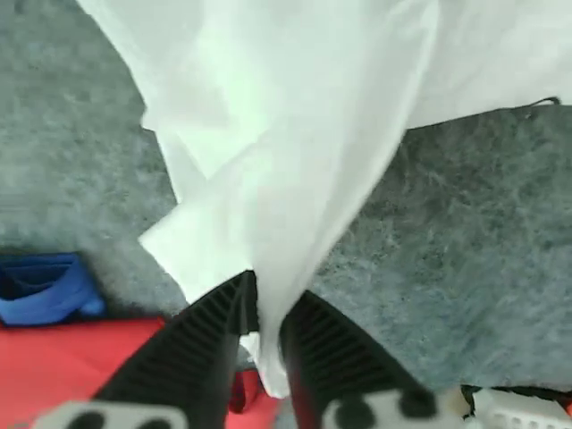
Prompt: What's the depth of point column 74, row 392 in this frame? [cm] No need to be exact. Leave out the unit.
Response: 21

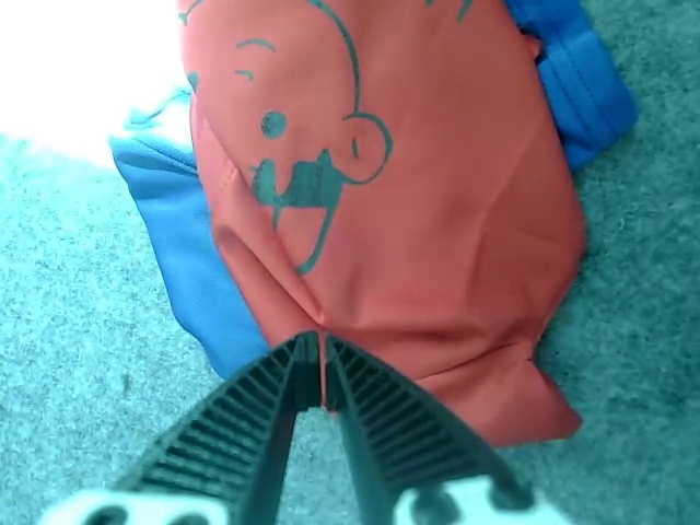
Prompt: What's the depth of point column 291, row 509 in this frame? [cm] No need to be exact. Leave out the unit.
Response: 23

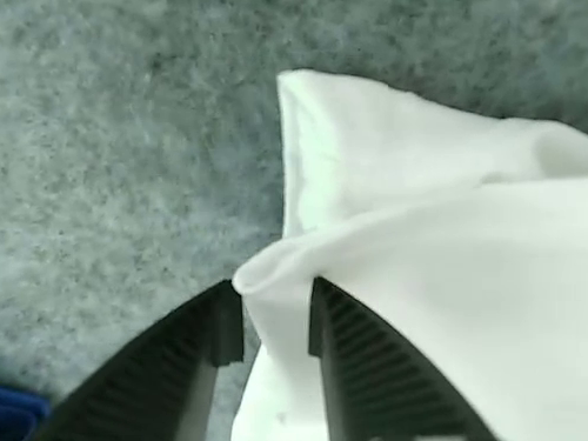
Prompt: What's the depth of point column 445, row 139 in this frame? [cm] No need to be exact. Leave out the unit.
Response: 12

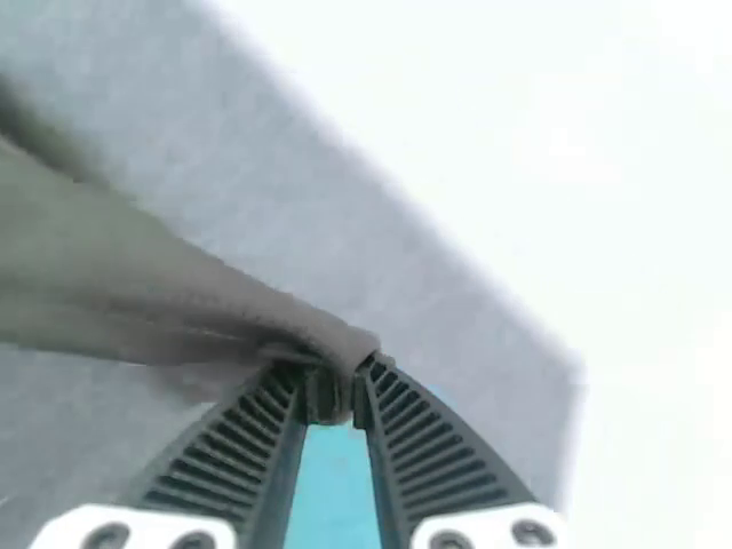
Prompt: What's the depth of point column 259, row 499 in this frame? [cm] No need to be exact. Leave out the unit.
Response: 8

